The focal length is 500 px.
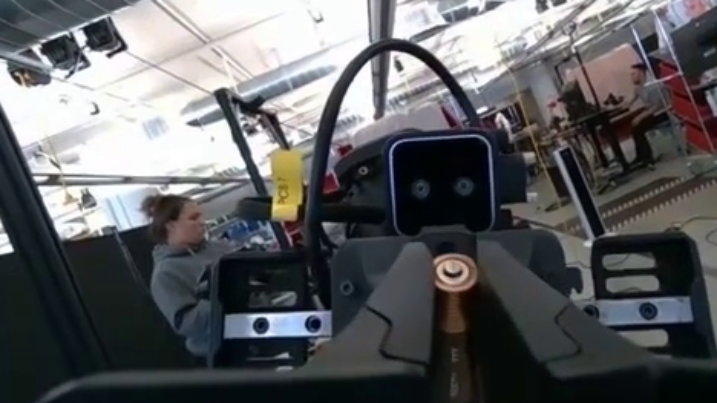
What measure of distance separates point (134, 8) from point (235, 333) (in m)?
3.874

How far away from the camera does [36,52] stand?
3.284 meters

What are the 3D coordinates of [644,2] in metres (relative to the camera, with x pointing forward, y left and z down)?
(4.556, -2.782, -1.940)

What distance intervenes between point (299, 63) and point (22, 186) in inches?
175.59

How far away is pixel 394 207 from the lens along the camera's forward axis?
21.4 centimetres

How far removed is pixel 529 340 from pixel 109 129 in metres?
5.234

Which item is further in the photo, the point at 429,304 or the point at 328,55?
the point at 328,55

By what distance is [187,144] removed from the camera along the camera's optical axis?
15.968 feet

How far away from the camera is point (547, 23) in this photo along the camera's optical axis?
492.7 cm

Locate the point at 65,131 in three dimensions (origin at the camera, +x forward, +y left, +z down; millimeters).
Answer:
(4594, 2568, -627)

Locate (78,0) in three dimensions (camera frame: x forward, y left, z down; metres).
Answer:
(2.466, 1.330, -0.963)

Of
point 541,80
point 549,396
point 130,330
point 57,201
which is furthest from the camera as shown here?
point 541,80

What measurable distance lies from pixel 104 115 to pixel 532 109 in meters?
4.120

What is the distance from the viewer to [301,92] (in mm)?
4869

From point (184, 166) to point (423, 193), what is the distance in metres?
4.939

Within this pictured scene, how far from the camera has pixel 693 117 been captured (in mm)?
4220

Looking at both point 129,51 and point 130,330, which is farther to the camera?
point 129,51

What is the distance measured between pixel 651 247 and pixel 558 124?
17.693ft

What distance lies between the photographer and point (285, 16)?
4089 mm

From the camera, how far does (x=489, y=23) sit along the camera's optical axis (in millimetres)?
5066

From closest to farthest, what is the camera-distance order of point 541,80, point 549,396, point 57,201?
point 549,396 → point 57,201 → point 541,80

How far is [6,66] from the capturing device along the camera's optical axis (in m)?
3.291

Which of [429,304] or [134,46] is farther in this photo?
[134,46]
